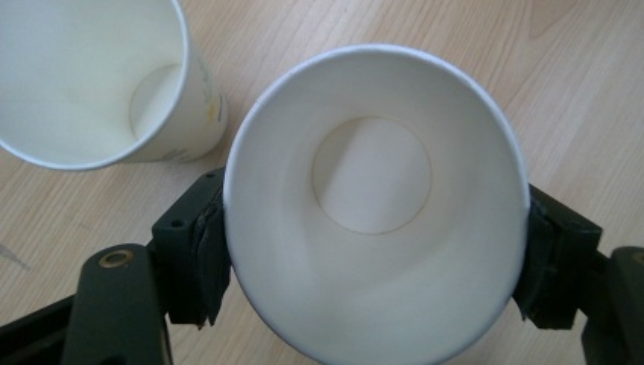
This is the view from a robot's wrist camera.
### distance camera the point at (x=392, y=295)
It's roughly 9.5 centimeters from the lens.

### So how far away from us is the white paper cup at pixel (x=375, y=206) in this picture?
Looks like 13.1 centimeters.

### What's the camera depth reading for the point at (x=151, y=107)?
Somewhere near 18.2 centimeters.

